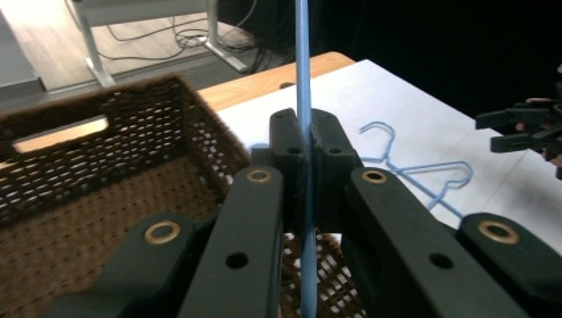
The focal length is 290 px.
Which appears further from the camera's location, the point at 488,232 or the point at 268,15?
the point at 268,15

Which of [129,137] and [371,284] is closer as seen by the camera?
[371,284]

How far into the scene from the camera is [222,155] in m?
0.315

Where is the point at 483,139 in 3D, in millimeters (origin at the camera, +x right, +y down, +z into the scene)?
(392, -38, 554)

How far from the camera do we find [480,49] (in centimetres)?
105.3

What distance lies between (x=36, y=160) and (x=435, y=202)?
49.5 cm

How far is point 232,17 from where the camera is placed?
195.9 centimetres

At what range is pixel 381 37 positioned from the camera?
1.436 m

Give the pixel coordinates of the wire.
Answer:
(304,100)

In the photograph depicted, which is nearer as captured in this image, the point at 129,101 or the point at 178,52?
the point at 129,101

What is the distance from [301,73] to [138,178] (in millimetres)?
320

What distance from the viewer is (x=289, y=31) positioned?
6.617ft

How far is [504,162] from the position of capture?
512 millimetres

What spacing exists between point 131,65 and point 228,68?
57.7 centimetres

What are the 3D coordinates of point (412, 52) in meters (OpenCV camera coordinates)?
(0.597, -0.485, 1.296)

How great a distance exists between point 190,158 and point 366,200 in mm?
358

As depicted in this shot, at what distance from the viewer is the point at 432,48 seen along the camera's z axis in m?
1.211

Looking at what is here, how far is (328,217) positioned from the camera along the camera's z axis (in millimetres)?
93
